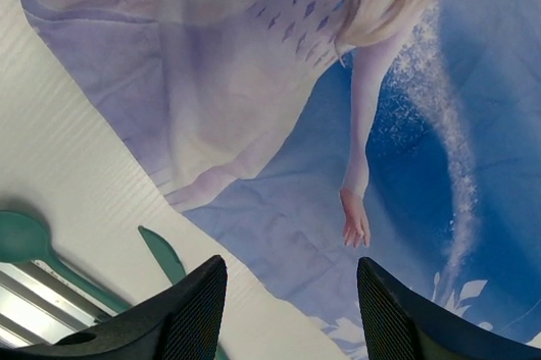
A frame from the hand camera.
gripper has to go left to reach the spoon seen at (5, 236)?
Yes
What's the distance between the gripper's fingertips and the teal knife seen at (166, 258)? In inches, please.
I estimate 6.5 inches.
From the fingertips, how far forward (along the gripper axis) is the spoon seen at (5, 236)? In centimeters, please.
Roughly 6.7 centimeters ahead of the tips.
